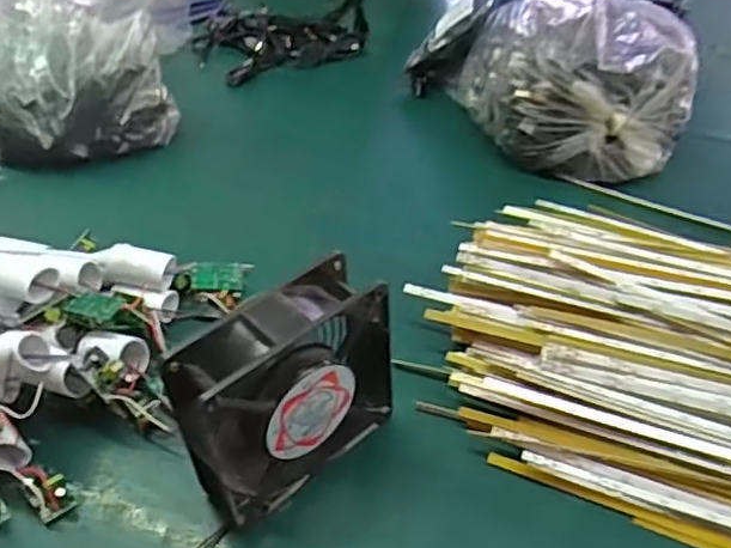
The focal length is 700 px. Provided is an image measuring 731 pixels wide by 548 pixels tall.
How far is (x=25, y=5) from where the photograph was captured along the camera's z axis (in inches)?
28.55

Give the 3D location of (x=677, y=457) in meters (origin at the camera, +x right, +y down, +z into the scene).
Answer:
(0.177, 0.104, 0.399)

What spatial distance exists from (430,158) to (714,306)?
1.068 ft

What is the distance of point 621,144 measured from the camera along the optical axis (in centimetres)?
60.3

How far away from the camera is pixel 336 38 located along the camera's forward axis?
820 millimetres

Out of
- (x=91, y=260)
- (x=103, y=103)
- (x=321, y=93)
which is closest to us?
(x=91, y=260)

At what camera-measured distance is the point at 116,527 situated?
396 mm

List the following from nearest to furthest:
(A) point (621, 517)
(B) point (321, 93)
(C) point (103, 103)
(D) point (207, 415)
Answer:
(D) point (207, 415) < (A) point (621, 517) < (C) point (103, 103) < (B) point (321, 93)

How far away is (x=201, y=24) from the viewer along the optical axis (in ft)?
2.97

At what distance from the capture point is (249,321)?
34.6 cm

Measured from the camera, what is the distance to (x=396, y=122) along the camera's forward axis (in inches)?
28.96

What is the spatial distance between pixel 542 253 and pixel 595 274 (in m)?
0.04

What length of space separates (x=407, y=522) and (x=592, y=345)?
0.16 meters

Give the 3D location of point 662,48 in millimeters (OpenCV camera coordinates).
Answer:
(250, -190, 600)

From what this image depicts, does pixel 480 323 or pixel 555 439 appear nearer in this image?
pixel 555 439

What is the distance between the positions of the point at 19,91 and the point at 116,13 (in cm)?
12.5

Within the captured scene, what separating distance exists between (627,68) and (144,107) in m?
0.44

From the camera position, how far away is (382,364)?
1.351 feet

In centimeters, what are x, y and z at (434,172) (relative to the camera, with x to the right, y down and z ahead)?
(6.7, -9.8, 68.0)

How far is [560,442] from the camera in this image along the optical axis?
0.41 meters

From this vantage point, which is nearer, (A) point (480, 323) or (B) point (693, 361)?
(B) point (693, 361)

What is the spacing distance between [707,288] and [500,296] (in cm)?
12.8

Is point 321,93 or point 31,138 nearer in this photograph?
point 31,138
